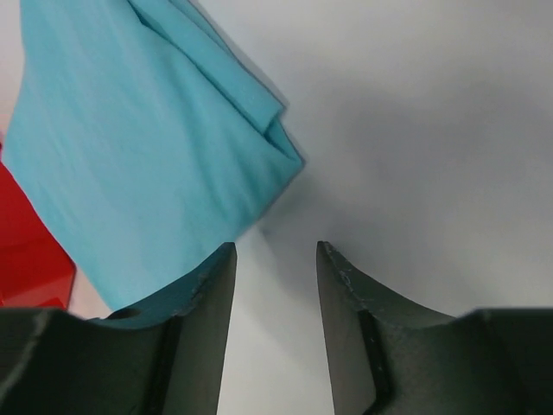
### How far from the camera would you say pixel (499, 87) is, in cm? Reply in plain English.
I'd estimate 9.9cm.

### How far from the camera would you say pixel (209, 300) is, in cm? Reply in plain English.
I'd estimate 9.2cm.

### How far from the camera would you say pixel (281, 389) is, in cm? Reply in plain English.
I'd estimate 19.1cm.

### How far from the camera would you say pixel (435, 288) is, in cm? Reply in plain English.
I'd estimate 12.3cm.

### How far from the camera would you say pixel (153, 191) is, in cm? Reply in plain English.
I'd estimate 20.2cm.

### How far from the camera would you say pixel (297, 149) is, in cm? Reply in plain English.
I'd estimate 14.6cm.

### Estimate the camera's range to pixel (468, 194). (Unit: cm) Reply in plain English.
The camera is 10.9cm from pixel (468, 194).

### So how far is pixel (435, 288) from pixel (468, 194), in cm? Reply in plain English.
Estimated: 3.7cm.

